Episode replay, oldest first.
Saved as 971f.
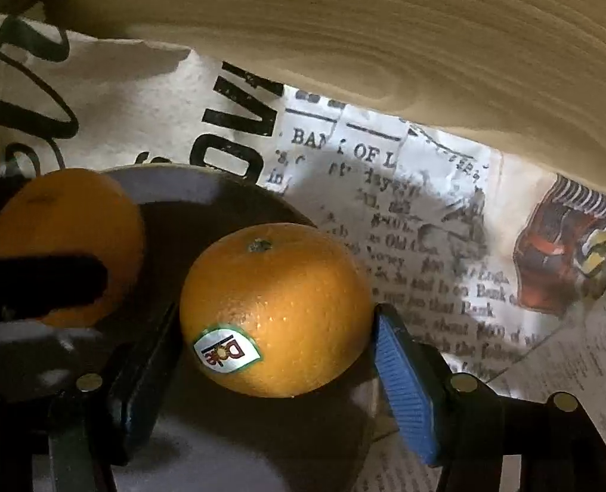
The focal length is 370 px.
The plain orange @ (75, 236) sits 10.8 centimetres from the camera.
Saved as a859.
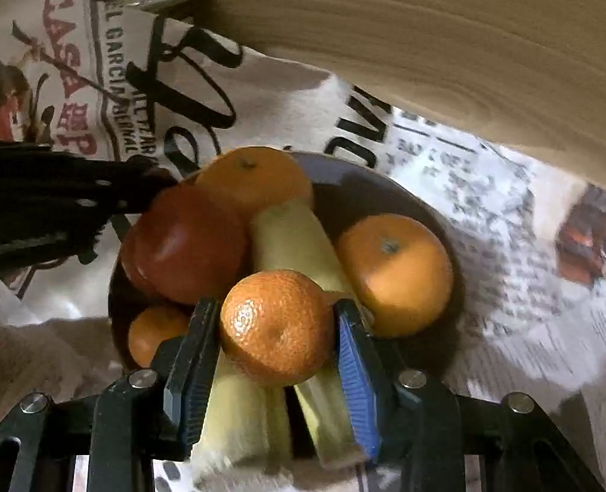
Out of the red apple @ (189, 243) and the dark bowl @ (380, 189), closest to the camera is the red apple.
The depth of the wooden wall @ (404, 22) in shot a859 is 21.7 centimetres.
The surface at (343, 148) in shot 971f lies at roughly 20.7 centimetres from the camera.
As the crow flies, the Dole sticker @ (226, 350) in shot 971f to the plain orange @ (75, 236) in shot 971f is 6.5 centimetres.
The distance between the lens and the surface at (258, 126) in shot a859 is 26.2 centimetres.
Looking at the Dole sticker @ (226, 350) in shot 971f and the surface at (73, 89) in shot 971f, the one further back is the surface at (73, 89) in shot 971f.
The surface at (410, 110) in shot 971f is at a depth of 18.9 centimetres.
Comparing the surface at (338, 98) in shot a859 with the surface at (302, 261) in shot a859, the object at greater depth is the surface at (338, 98) in shot a859.
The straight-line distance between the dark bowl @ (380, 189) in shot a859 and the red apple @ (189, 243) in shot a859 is 14.3 centimetres.
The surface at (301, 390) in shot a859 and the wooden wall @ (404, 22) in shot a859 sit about 23.7 centimetres from each other.
